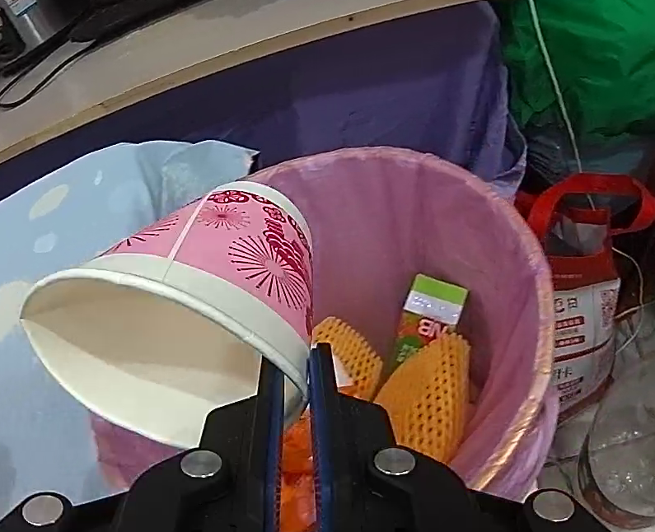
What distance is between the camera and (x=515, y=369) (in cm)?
21.8

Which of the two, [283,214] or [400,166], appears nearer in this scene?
[283,214]

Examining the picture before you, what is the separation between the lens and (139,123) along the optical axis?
0.56 meters

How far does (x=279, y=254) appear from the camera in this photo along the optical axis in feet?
0.47

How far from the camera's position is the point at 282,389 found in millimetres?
106

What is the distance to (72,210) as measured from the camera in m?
0.42

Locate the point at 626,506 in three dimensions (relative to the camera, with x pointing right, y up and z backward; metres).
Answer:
(0.484, -0.392, -0.653)

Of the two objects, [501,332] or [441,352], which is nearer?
[501,332]

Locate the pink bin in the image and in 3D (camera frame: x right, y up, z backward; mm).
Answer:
[507,262], at (93, 1, -253)

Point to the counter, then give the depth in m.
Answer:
(212, 30), 0.519 m

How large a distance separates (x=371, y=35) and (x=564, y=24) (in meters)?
0.24

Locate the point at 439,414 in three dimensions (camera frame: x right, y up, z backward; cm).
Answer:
(7.0, -9.2, -30.2)

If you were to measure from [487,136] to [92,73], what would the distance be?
1.736 ft

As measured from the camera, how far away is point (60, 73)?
64.6 centimetres

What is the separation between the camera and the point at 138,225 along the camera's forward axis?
1.335ft

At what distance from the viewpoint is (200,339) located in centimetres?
16.2

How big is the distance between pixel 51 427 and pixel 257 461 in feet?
0.88

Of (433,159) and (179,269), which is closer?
(179,269)

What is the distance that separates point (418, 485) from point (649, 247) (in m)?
0.97

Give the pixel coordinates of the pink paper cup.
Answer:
(194, 318)
